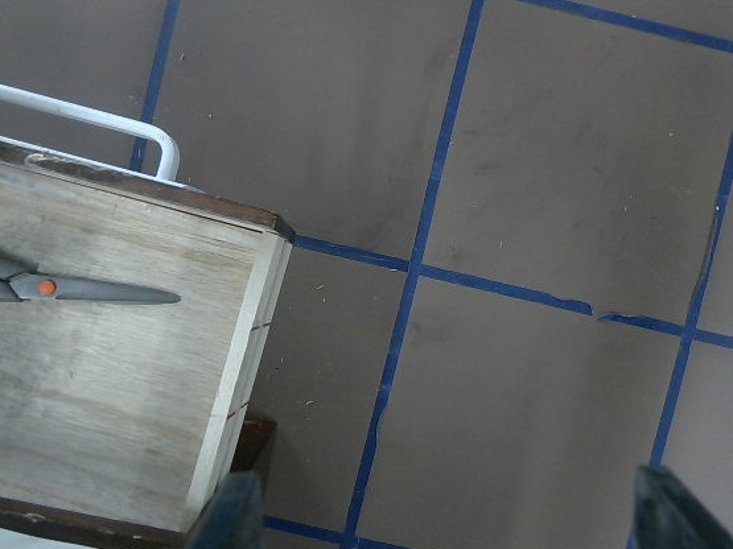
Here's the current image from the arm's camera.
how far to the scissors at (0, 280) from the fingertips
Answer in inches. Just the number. 14
